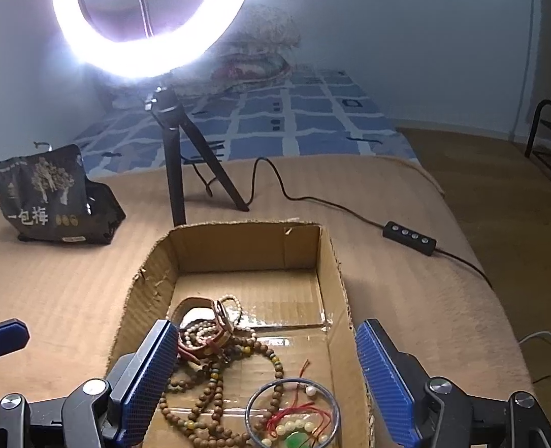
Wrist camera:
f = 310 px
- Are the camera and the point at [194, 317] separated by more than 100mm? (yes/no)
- Yes.
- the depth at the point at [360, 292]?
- It's roughly 308mm from the lens.
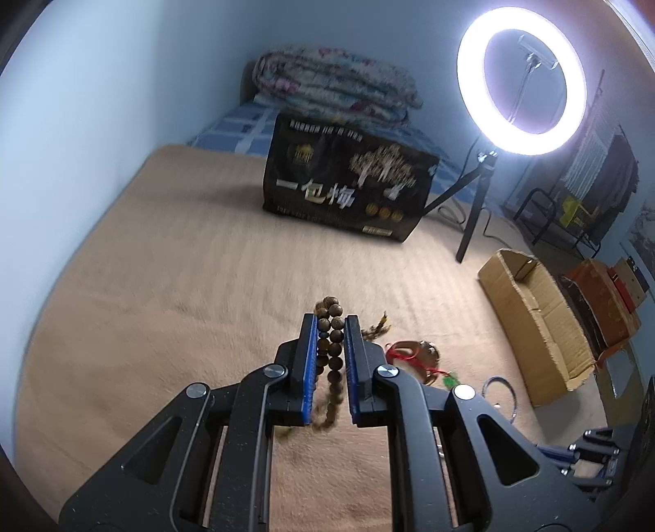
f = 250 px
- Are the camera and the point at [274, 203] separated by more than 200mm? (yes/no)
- Yes.
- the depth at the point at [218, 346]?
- It's roughly 203mm from the lens.
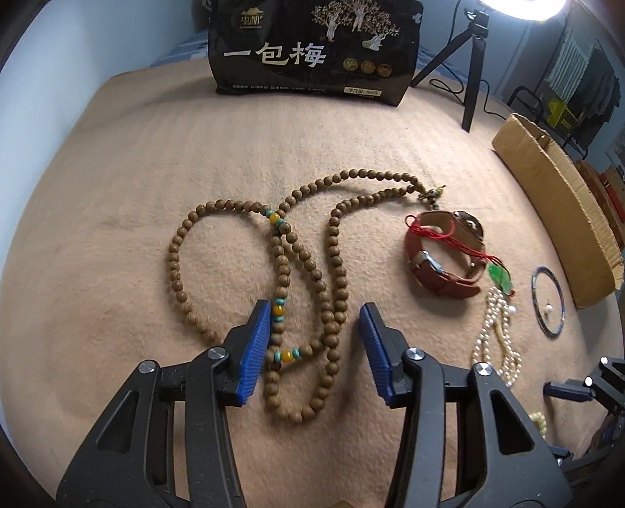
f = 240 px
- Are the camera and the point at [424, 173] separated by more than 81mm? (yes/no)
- Yes.
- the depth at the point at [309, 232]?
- It's roughly 144mm from the lens.
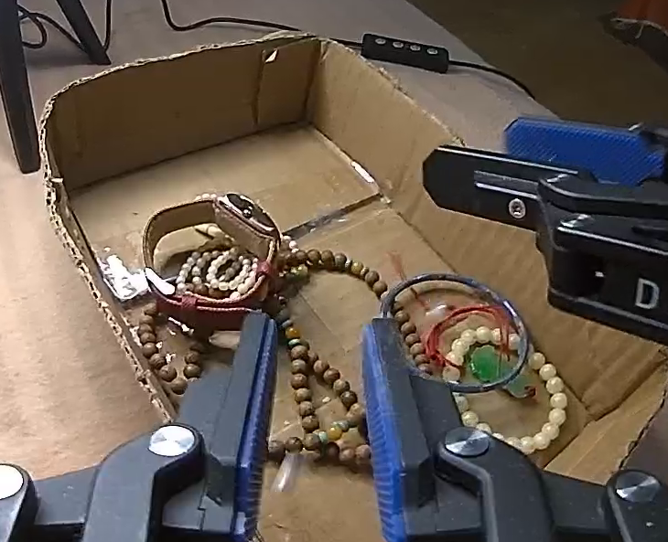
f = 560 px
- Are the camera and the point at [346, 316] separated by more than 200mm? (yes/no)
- Yes.
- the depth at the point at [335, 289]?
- It's roughly 263mm from the lens.
